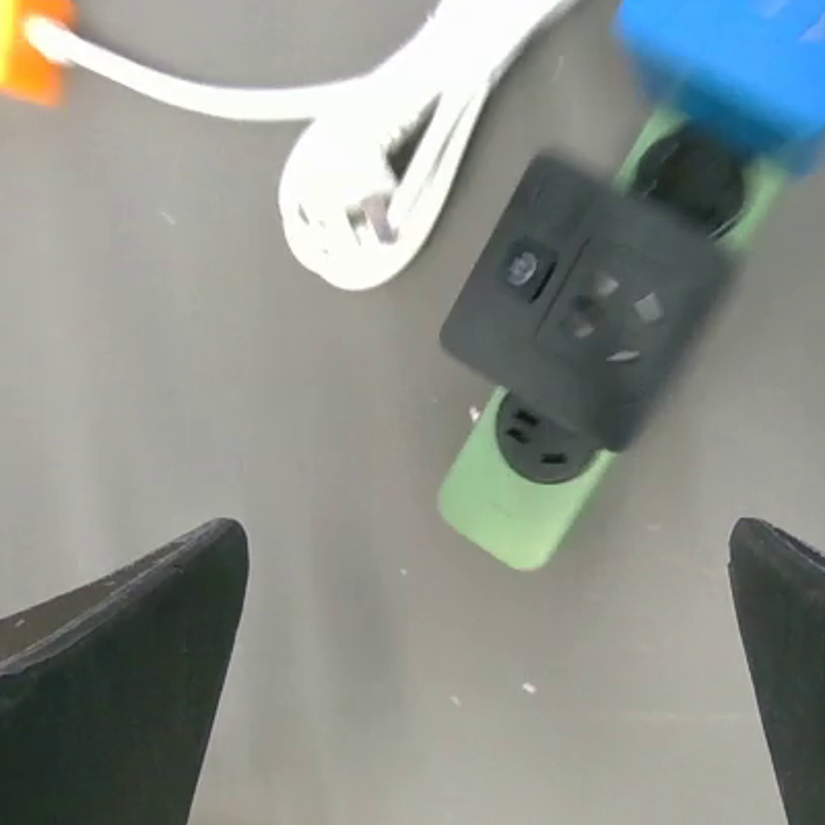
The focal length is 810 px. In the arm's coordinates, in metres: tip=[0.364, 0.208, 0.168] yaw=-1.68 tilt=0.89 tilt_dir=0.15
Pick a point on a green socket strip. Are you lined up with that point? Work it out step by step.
Green socket strip: pixel (518, 491)
Going straight down, the gripper lands at: (625, 472)
Offset right in the image ~ -0.033 m
Offset up in the image ~ -0.006 m
Image right, in the arm's axes = (cos(yaw), sin(yaw)) = (cos(-1.68), sin(-1.68)) = (-0.109, -0.994)
Image up, in the arm's axes = (-sin(yaw), cos(yaw)) = (0.994, -0.109)
Move = offset right * image right + offset up * image up = -0.033 * (-0.109, -0.994) + (-0.006) * (0.994, -0.109) = (-0.002, 0.033) m
Target = tip + move = (0.364, 0.208) + (-0.002, 0.033) = (0.362, 0.241) m
Distance to move = sqrt((-0.002)**2 + 0.033**2) = 0.033 m
Lined up (within 0.02 m)? 0.033 >= 0.02, so no
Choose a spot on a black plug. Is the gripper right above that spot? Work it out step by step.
Black plug: pixel (595, 326)
Going straight down, the gripper lands at: (625, 472)
Offset right in the image ~ 0.006 m (measured in the arm's xy plane; from this camera angle, the point appears left of the landing spot)
Offset up in the image ~ 0.045 m
Image right, in the arm's axes = (cos(yaw), sin(yaw)) = (cos(-1.68), sin(-1.68)) = (-0.109, -0.994)
Image up, in the arm's axes = (-sin(yaw), cos(yaw)) = (0.994, -0.109)
Move = offset right * image right + offset up * image up = 0.006 * (-0.109, -0.994) + 0.045 * (0.994, -0.109) = (0.044, -0.011) m
Target = tip + move = (0.364, 0.208) + (0.044, -0.011) = (0.408, 0.197) m
Distance to move = sqrt(0.044**2 + (-0.011)**2) = 0.045 m
Lined up (within 0.02 m)? 0.045 >= 0.02, so no
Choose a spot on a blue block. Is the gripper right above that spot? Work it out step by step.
Blue block: pixel (786, 17)
Going straight down, the gripper lands at: (625, 472)
Offset right in the image ~ 0.053 m
Offset up in the image ~ 0.117 m
Image right, in the arm's axes = (cos(yaw), sin(yaw)) = (cos(-1.68), sin(-1.68)) = (-0.109, -0.994)
Image up, in the arm's axes = (-sin(yaw), cos(yaw)) = (0.994, -0.109)
Move = offset right * image right + offset up * image up = 0.053 * (-0.109, -0.994) + 0.117 * (0.994, -0.109) = (0.111, -0.065) m
Target = tip + move = (0.364, 0.208) + (0.111, -0.065) = (0.475, 0.143) m
Distance to move = sqrt(0.111**2 + (-0.065)**2) = 0.129 m
Lined up (within 0.02 m)? 0.129 >= 0.02, so no
